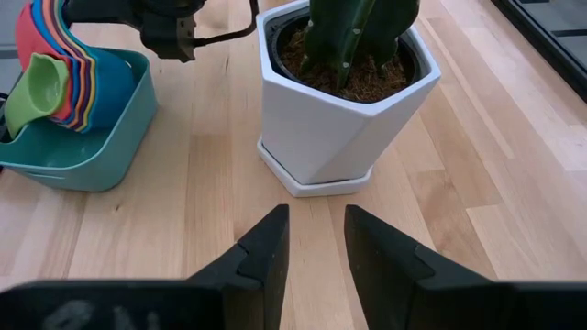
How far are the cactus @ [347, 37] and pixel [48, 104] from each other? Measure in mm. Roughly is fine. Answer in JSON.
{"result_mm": 266}
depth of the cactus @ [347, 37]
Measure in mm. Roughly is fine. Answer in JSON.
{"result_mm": 187}
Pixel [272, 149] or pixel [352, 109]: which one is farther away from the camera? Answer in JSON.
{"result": "pixel [272, 149]"}
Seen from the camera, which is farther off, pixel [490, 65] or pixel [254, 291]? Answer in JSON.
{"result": "pixel [490, 65]"}
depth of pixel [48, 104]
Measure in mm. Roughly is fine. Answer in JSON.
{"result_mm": 263}
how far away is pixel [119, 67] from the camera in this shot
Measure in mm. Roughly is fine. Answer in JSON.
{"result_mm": 292}
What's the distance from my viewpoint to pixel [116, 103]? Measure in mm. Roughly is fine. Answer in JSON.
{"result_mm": 294}
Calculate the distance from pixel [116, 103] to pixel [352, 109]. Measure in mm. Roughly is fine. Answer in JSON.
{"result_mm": 242}
